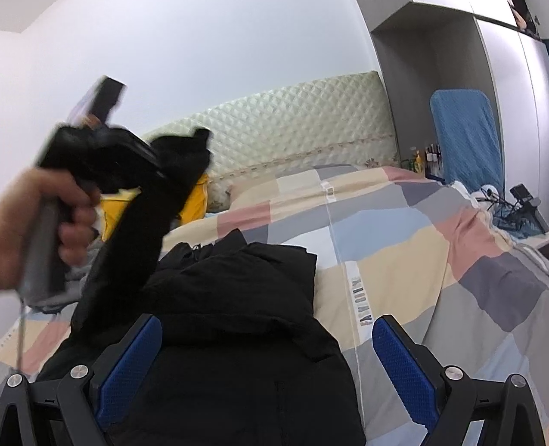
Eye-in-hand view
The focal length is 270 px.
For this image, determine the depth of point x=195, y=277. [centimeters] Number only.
42.0
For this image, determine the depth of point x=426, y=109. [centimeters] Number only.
116.1
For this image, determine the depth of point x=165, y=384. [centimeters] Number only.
27.0
